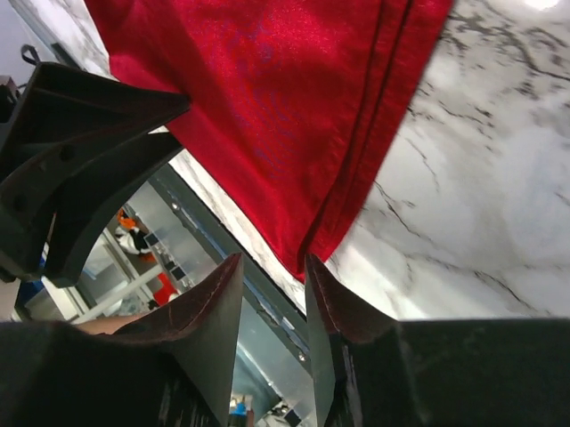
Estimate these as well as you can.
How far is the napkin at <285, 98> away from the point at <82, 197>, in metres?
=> Approx. 0.143 m
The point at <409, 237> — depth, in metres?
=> Approx. 0.137 m
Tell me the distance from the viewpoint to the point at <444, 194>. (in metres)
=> Approx. 0.111 m
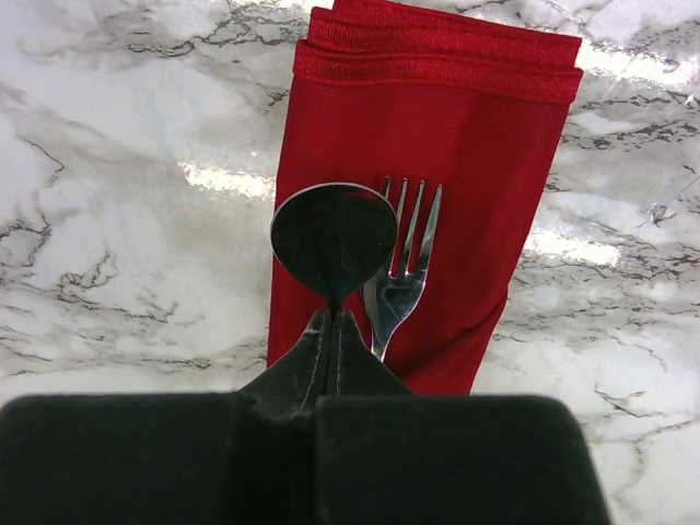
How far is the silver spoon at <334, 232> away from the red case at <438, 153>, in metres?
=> Approx. 0.038 m
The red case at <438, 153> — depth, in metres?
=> Approx. 0.126 m
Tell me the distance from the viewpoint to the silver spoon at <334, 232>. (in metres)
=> Approx. 0.127 m
